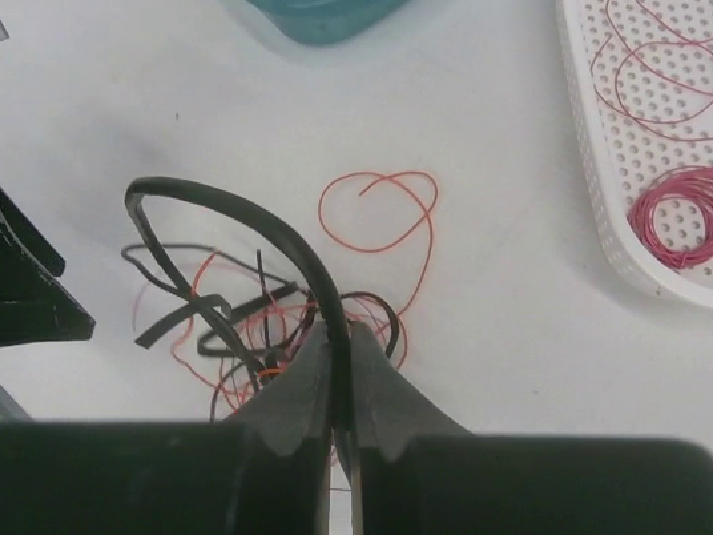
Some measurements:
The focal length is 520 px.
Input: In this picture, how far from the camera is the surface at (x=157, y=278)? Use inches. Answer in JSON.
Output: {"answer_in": 16.7}
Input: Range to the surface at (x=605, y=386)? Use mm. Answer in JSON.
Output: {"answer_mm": 364}
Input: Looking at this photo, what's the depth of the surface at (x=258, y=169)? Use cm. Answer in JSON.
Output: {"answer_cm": 44.5}
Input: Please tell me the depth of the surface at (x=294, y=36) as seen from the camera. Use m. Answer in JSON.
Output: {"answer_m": 0.462}
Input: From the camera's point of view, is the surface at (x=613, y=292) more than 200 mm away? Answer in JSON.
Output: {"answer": true}
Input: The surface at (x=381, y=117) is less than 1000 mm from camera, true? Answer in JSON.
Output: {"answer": true}
